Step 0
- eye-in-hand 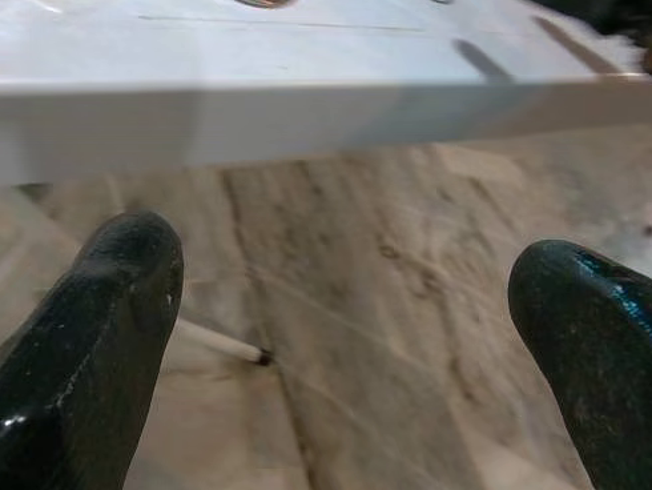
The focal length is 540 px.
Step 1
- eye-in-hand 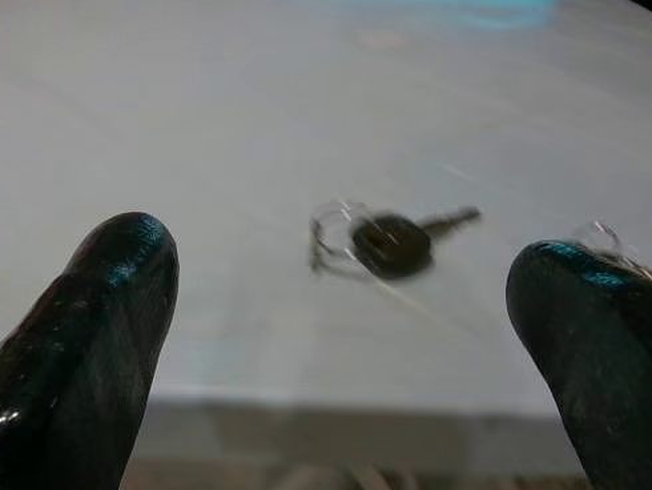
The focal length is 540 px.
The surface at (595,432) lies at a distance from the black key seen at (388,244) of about 16 cm.
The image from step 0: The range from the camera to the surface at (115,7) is 18 cm.
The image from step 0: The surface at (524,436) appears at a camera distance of 101 cm.
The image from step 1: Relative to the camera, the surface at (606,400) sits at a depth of 8 cm.
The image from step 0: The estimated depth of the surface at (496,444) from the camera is 98 cm.
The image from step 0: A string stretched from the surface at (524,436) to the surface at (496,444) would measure 7 cm.
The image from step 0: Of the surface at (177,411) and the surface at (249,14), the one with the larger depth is the surface at (177,411).
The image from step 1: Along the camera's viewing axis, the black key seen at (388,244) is 24 cm out.
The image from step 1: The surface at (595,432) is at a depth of 8 cm.
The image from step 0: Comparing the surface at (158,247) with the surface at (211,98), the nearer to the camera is the surface at (158,247).
